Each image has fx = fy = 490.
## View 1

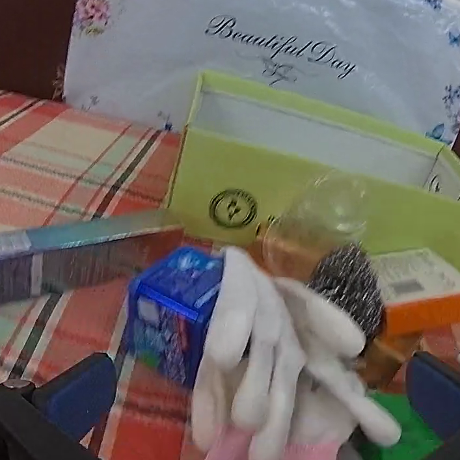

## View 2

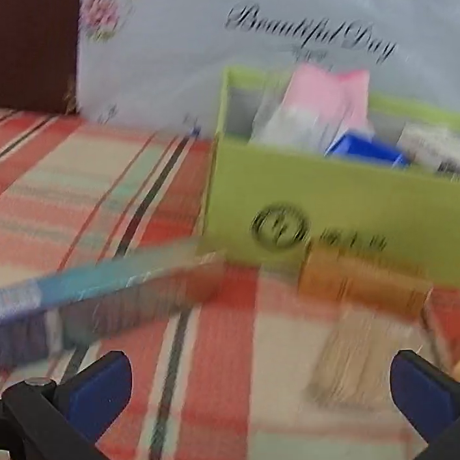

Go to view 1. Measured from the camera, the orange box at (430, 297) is 11 inches away.
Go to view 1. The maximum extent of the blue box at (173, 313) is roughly 3 inches.
